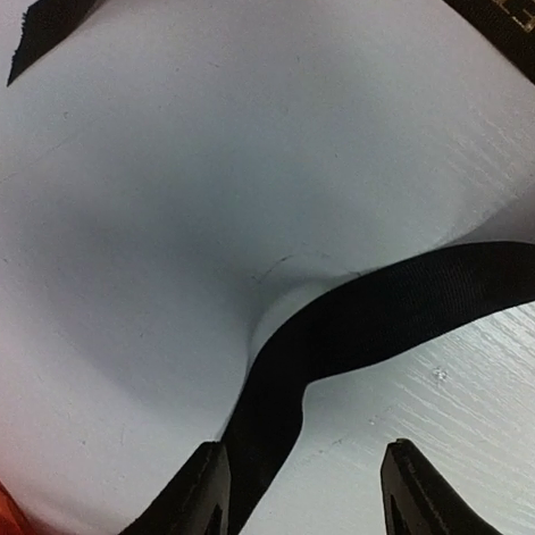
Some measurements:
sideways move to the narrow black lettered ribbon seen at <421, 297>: right 3 centimetres
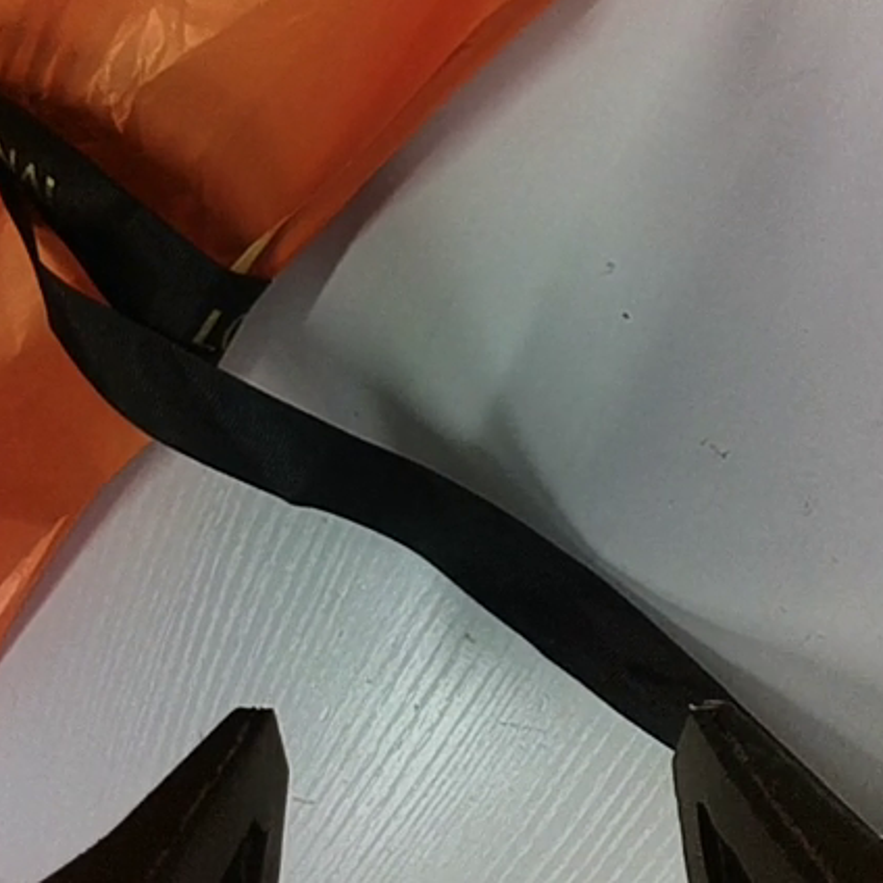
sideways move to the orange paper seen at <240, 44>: left 6 centimetres
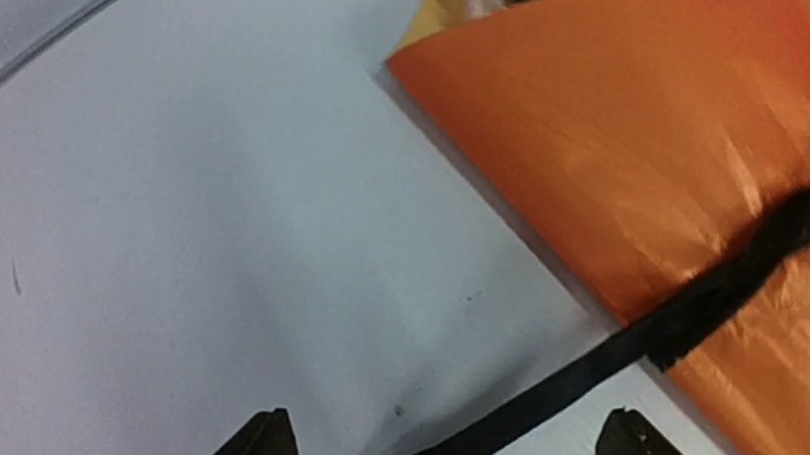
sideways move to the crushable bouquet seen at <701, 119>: right 10 centimetres
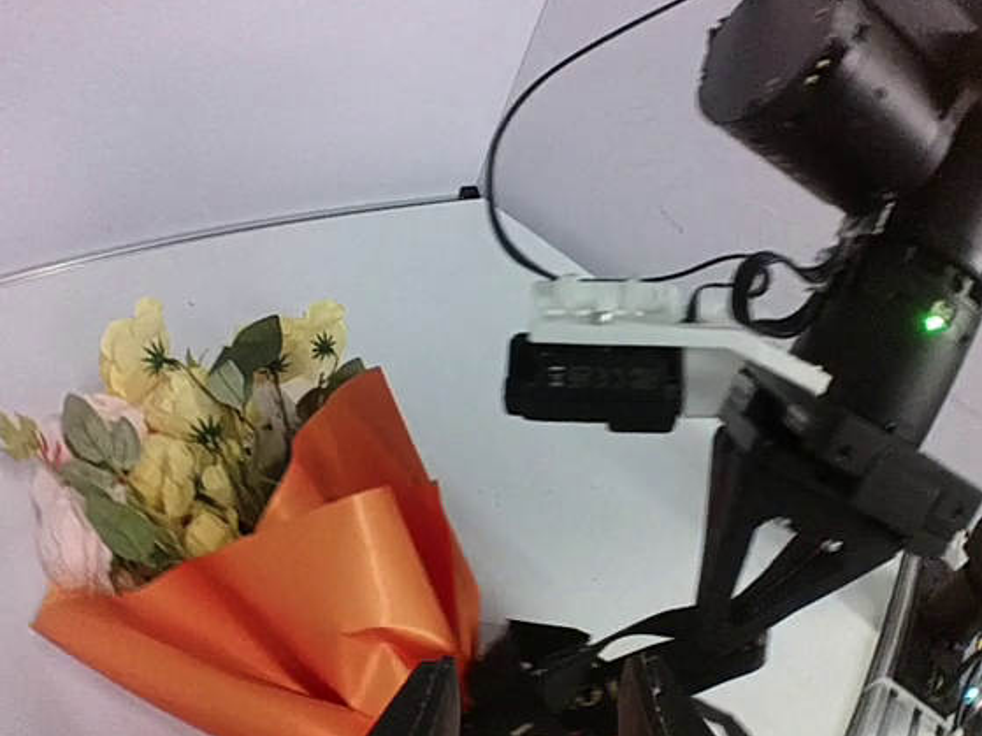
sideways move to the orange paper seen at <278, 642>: left 10 centimetres
